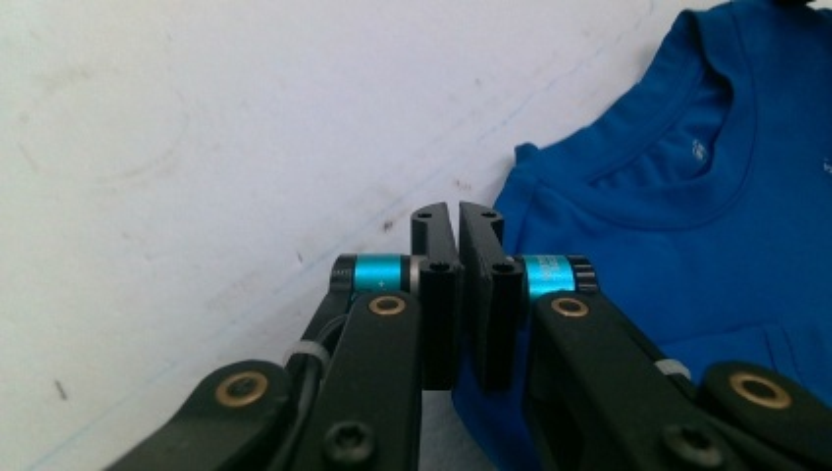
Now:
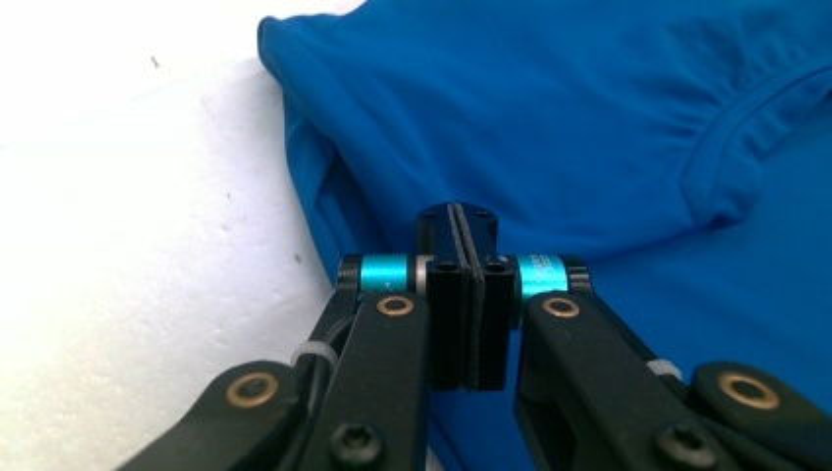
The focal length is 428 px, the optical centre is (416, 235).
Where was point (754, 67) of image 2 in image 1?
[782, 245]
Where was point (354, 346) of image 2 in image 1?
on the gripper
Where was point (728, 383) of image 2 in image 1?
on the gripper
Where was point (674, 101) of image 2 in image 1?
[713, 316]
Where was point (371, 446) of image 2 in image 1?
on the gripper
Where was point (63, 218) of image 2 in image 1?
out of view
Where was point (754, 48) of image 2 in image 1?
[776, 218]
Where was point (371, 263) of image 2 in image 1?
moved
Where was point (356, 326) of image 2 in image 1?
on the gripper
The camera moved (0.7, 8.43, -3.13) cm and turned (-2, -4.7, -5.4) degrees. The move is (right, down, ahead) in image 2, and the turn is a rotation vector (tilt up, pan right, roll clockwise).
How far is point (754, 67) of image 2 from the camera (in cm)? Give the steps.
Match in image 1: (782, 245)
Lens distortion: small
Without the rotation = (782, 245) rotated by (2, 4.7, 5.4) degrees = (845, 269)
Disparity in y = 269 - 67 = 202 px
Pixels from centre = 269 - 235 = 34 px
Depth = (focal length * move down - pixels from centre * move ahead) / disparity = (428 * 8.43 - 34 * (-3.13)) / 202 = (3608.04 - (-106.42)) / 202 = 3714.46 / 202 = 18.4 cm
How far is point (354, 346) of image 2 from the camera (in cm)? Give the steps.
Match in image 1: it moves with the camera, so can't triangulate
Depth ≈ 6.3 cm
